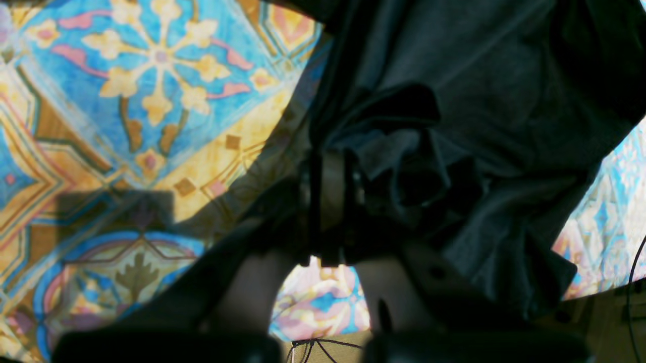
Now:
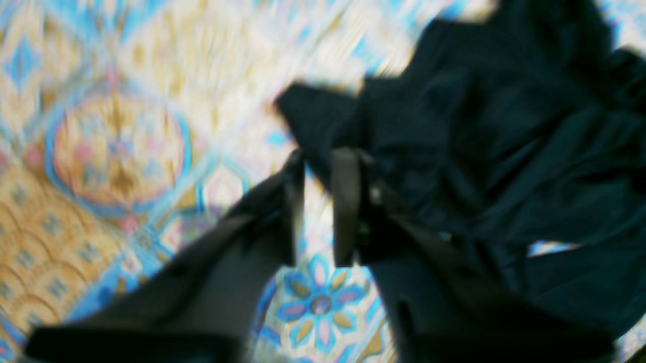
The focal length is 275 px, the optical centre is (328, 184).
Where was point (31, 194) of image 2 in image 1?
out of view
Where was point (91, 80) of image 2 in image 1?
out of view
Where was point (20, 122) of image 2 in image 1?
out of view
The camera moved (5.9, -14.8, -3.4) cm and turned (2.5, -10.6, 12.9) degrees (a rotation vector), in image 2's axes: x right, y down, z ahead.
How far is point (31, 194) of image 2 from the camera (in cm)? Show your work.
Match in image 1: out of view, so can't triangulate
Depth ≈ 17.4 cm
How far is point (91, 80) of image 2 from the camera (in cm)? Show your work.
Match in image 1: out of view, so can't triangulate
Depth ≈ 18.3 cm
